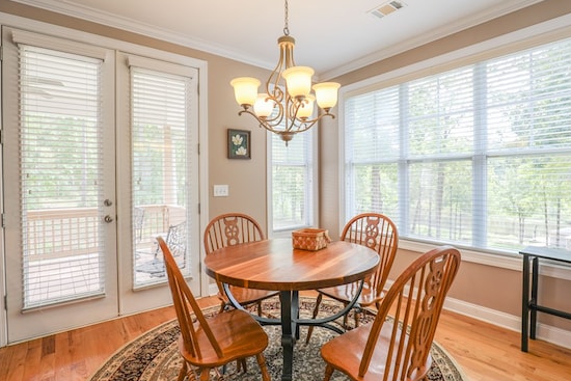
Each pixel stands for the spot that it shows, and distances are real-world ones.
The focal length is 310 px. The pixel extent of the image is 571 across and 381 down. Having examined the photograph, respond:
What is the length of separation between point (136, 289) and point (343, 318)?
1.88 meters

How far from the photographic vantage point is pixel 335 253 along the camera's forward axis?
6.42ft

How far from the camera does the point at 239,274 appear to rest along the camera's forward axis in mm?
1554

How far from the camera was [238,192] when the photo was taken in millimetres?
3563

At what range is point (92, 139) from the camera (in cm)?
274

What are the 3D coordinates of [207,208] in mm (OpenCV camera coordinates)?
(-812, 180, 3326)

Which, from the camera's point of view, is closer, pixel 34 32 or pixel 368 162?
pixel 34 32

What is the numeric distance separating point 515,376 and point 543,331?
685 mm

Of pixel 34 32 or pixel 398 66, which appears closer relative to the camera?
pixel 34 32

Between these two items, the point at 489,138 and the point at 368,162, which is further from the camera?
the point at 368,162

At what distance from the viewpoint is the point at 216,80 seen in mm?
3372

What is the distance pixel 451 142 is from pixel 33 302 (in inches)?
148

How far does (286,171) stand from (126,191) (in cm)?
184

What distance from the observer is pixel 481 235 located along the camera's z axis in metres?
2.70

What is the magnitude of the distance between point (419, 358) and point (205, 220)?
2.46m

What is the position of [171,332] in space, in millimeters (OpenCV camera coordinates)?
(-906, 1137, 2602)

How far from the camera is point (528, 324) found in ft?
7.73

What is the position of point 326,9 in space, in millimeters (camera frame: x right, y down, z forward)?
(345, -1508, 2552)

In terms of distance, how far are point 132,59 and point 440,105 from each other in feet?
9.50

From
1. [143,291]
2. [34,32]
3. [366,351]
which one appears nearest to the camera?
[366,351]

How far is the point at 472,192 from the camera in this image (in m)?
2.73

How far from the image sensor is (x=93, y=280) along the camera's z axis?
2.78m

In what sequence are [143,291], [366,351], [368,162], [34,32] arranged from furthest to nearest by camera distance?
1. [368,162]
2. [143,291]
3. [34,32]
4. [366,351]
